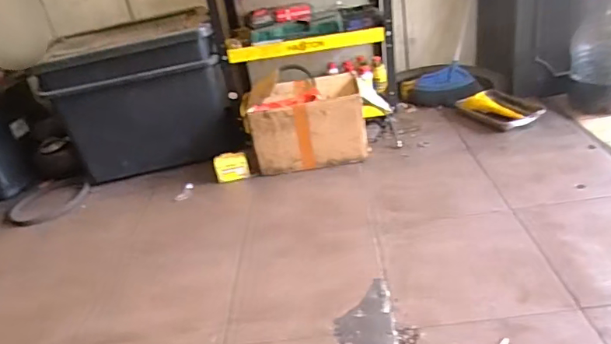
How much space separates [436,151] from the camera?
1.779 metres

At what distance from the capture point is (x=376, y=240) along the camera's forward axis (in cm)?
134.9

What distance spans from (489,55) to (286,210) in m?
1.296

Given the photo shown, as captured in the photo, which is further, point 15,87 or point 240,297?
point 15,87

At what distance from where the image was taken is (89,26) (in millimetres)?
2120

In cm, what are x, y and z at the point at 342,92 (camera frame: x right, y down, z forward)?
(14.5, -31.2, 186.3)

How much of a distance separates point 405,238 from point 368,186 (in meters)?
0.306

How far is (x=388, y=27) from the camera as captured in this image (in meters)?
1.847

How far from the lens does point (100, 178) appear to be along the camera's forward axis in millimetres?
1948

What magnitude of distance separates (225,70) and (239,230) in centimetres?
76.5

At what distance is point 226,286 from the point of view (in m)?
1.250

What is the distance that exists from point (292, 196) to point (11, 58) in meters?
1.582

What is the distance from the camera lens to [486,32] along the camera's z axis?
213.5 cm

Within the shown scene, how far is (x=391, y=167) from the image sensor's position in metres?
1.724

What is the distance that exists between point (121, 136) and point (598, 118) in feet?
6.334

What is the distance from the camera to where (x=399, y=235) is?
1.373 meters

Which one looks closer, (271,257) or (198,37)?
(271,257)

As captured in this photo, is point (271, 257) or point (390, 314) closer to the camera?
point (390, 314)

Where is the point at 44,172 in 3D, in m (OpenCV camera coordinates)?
(-1.103, 0.002, 2.010)

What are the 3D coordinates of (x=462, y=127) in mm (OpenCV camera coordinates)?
(634, -180, 1913)

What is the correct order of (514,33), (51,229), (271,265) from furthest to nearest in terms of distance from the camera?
(514,33)
(51,229)
(271,265)

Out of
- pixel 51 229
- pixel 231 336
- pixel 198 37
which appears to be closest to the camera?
pixel 231 336

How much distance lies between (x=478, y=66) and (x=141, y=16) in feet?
5.079
